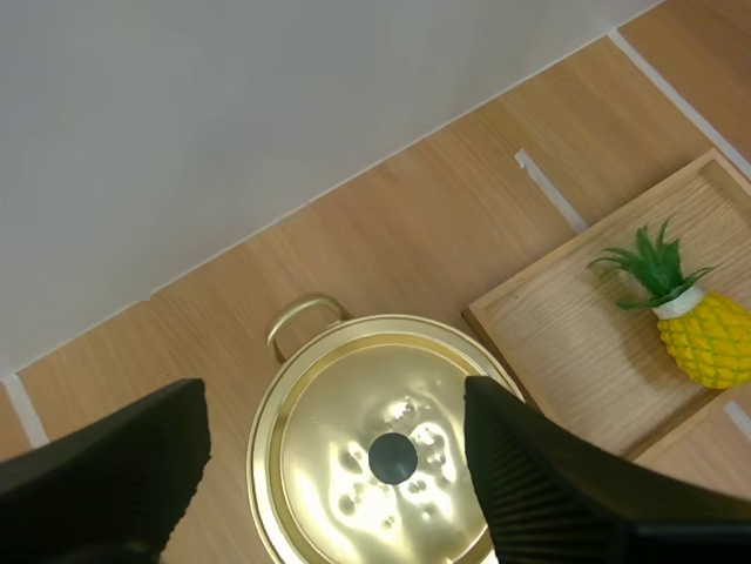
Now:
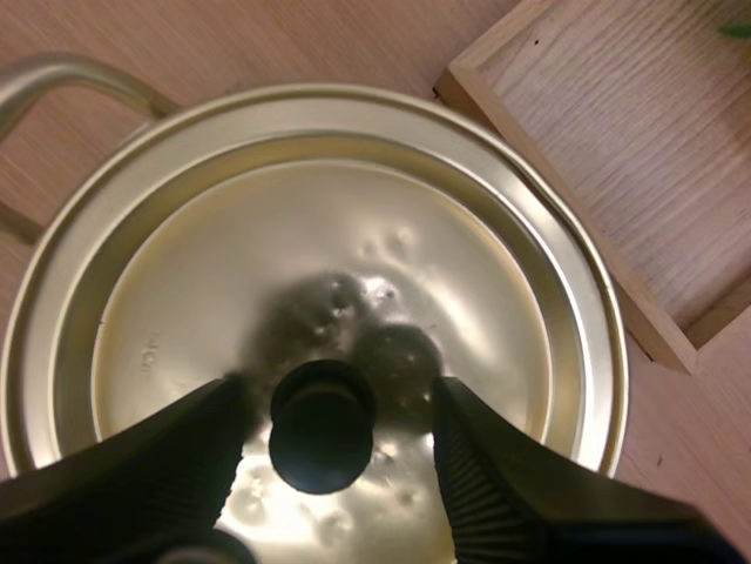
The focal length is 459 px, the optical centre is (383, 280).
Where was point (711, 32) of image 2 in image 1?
[610, 303]
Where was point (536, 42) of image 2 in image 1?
[516, 298]
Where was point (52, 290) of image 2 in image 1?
[284, 384]
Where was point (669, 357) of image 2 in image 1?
hidden
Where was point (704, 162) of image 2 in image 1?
[611, 370]
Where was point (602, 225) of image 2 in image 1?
[551, 398]
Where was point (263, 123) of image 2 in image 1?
[384, 328]
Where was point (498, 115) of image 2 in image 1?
[491, 332]
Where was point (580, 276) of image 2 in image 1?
hidden
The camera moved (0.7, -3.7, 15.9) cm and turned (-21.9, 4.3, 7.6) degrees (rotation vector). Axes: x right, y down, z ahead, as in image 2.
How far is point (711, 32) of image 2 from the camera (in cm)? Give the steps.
Same point in image 1: (610, 303)
Lens distortion: small
Without the rotation = (610, 303) rotated by (21.9, -4.3, -7.6) degrees = (571, 94)
Shift in x = 571 - 711 = -140 px
Pixels from centre = 571 - 383 = 188 px
Depth = (focal length * move right - pixels from centre * move ahead) / shift = (459 * 0.7 - 188 * 15.9) / (-140) = (321.3 - 2989.2) / (-140) = -2667.9 / (-140) = 19.1 cm
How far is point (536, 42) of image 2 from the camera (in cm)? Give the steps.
Same point in image 1: (516, 298)
Lens distortion: small
Without the rotation = (516, 298) rotated by (21.9, -4.3, -7.6) degrees = (476, 101)
Shift in x = 476 - 536 = -60 px
Pixels from centre = 476 - 383 = 93 px
Depth = (focal length * move right - pixels from centre * move ahead) / shift = (459 * 0.7 - 93 * 15.9) / (-60) = (321.3 - 1478.7) / (-60) = -1157.4 / (-60) = 19.3 cm
